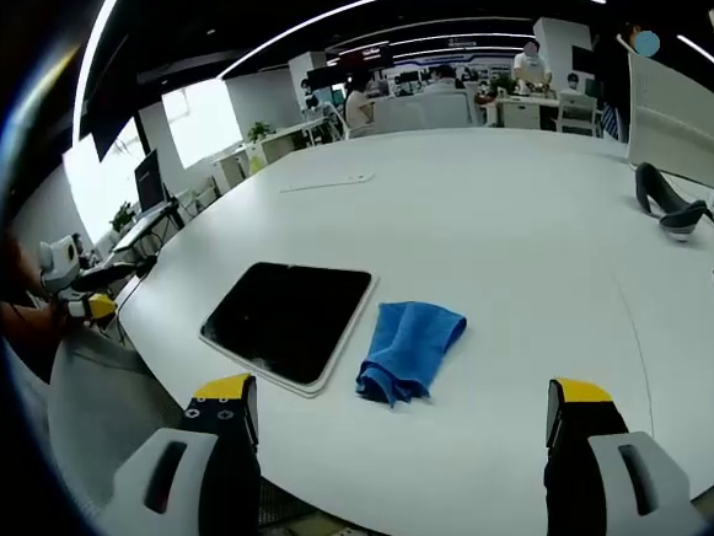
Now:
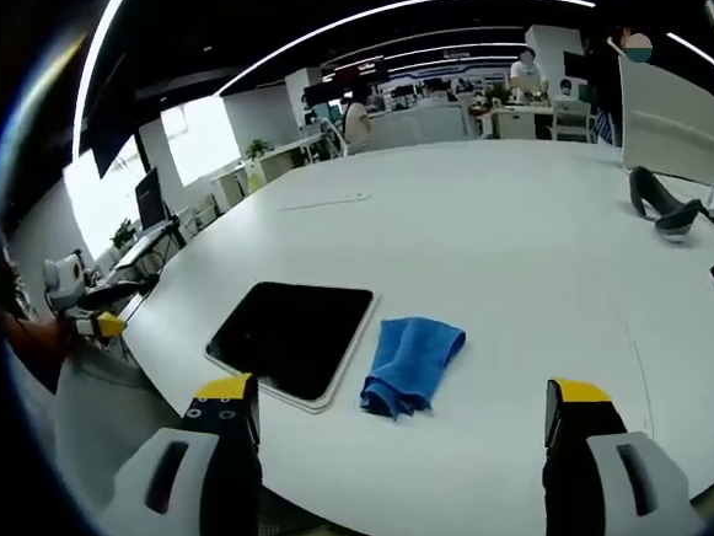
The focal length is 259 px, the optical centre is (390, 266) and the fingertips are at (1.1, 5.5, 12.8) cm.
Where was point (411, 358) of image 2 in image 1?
[409, 343]
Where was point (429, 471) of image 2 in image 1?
[426, 461]
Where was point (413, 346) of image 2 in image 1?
[412, 331]
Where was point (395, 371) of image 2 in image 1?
[392, 357]
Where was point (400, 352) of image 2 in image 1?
[398, 337]
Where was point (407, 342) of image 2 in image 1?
[405, 327]
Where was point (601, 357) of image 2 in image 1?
[604, 352]
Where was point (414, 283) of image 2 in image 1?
[414, 266]
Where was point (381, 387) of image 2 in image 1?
[378, 373]
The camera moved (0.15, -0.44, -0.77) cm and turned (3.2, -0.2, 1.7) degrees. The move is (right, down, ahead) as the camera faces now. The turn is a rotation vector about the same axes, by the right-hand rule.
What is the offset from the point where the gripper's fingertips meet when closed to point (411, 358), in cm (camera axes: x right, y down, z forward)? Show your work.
Match in image 1: (409, 343)
Lens distortion: small
Without the rotation = (409, 343) rotated by (-3.2, 0.2, -1.7) degrees = (413, 358)
Parallax in x = 413 - 411 = 2 px, too small to triangulate
Estimated depth ≈ 21.9 cm
Right of the camera ≈ 1.9 cm
Down from the camera ≈ 8.2 cm
Offset = (right, down, depth) - fingertips = (1.9, 8.2, 21.9) - (1.1, 5.5, 12.8) = (0.8, 2.7, 9.1) cm
Between the fingers? no
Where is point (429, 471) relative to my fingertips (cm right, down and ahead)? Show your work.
Match in image 1: (426, 461)
Lens distortion: too large to triangulate
Estimated depth ≈ 15.4 cm
Right of the camera ≈ 3.1 cm
Down from the camera ≈ 16.1 cm
Offset = (right, down, depth) - fingertips = (3.1, 16.1, 15.4) - (1.1, 5.5, 12.8) = (2.0, 10.6, 2.6) cm
Between the fingers? no
